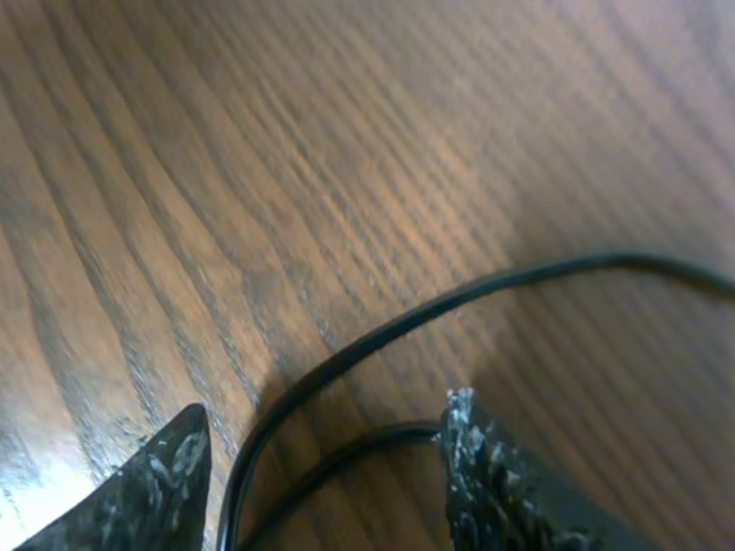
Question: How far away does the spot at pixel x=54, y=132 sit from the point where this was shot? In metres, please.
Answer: 0.128 metres

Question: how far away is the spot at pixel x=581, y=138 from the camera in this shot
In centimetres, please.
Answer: 15.5 centimetres

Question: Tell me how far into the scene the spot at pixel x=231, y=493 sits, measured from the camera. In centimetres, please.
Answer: 11.1 centimetres

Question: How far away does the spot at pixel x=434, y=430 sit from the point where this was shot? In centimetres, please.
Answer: 12.3 centimetres

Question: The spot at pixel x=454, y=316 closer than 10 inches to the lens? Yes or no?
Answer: yes

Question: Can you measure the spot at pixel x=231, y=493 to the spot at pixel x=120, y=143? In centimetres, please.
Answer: 9.6 centimetres

